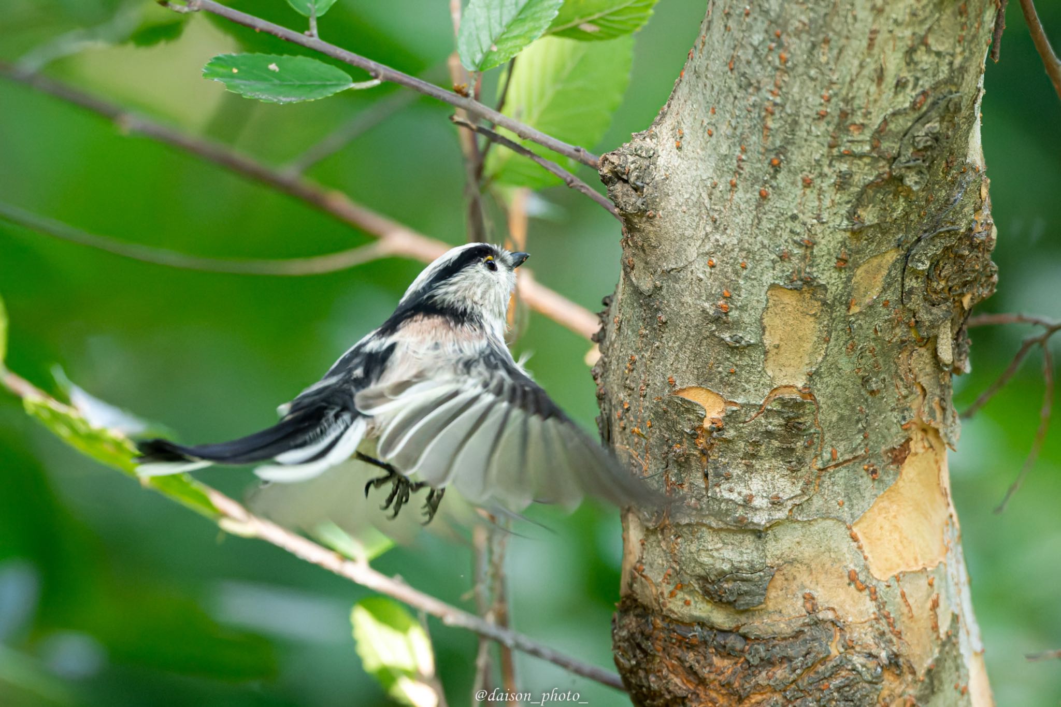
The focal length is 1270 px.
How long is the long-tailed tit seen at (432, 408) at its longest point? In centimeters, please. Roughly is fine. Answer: 13 cm.
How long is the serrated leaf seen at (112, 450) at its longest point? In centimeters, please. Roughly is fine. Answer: 6 cm.
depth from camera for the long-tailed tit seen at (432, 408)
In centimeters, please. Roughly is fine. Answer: 33 cm.
